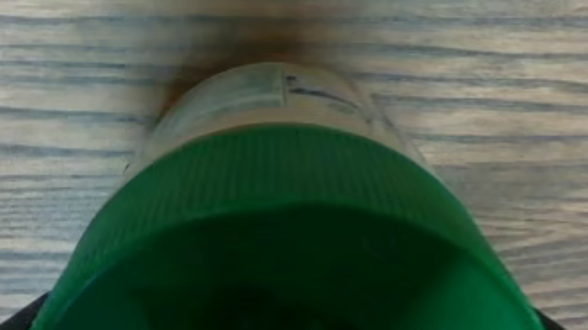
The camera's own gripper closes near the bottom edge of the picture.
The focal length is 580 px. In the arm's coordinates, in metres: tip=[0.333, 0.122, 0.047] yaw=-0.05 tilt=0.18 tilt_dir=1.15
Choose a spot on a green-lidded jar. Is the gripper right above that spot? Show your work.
Green-lidded jar: at (285, 300)
Spot straight below the gripper: (276, 193)
Gap right in the picture ≈ -0.002 m
Gap up in the picture ≈ 0.022 m (measured in the arm's xy plane; from this camera angle, the point appears below the landing spot)
Picture right, in the arm's axes = (cos(yaw), sin(yaw)) = (cos(-0.05), sin(-0.05)) = (0.999, -0.050)
Picture up, in the arm's axes = (-sin(yaw), cos(yaw)) = (0.050, 0.999)
Move = gap right × picture right + gap up × picture up = -0.002 × (0.999, -0.050) + 0.022 × (0.050, 0.999) = (-0.001, 0.022) m
New position = tip + move = (0.333, 0.122) + (-0.001, 0.022) = (0.332, 0.144) m
Length of the move = √((-0.001)² + 0.022²) = 0.022 m
Lined up (within 0.02 m)? 0.022 ≥ 0.02, so no
